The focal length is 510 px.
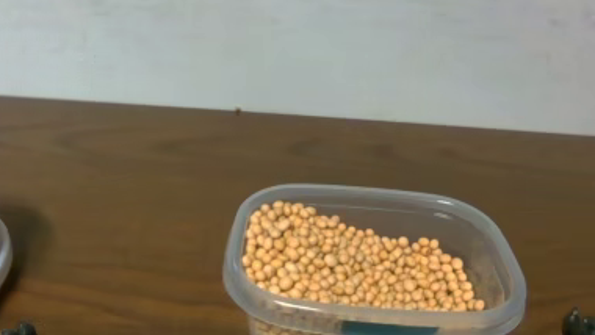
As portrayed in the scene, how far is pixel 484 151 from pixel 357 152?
14.7 cm

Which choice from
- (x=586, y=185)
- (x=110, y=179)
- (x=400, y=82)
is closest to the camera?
(x=110, y=179)

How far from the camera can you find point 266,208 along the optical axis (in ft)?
0.993

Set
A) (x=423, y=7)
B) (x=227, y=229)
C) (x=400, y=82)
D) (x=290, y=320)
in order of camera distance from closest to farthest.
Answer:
1. (x=290, y=320)
2. (x=227, y=229)
3. (x=423, y=7)
4. (x=400, y=82)

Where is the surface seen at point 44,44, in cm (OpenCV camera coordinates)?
(-28.6, -13.9, 57.6)

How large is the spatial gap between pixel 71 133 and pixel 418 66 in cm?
39.0

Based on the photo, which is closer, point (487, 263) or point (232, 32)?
point (487, 263)

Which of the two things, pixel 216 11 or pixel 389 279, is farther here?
pixel 216 11

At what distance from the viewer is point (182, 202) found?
0.435 metres

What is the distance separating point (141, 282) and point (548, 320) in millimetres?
280

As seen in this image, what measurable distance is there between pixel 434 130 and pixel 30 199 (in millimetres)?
435

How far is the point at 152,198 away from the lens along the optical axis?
43.9 cm

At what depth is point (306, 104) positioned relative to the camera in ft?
2.003

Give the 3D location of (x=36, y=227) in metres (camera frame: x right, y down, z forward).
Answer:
(-0.203, 0.047, 0.389)

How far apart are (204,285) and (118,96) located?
1.119 ft

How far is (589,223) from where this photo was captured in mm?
459

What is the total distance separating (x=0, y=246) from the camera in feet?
1.077

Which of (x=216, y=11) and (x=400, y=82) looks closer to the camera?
(x=216, y=11)

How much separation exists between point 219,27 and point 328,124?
0.535ft

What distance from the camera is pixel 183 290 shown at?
0.340 meters

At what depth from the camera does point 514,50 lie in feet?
1.914

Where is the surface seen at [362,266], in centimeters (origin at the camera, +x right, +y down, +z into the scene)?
(3.7, 5.7, 28.9)

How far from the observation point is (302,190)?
0.325m
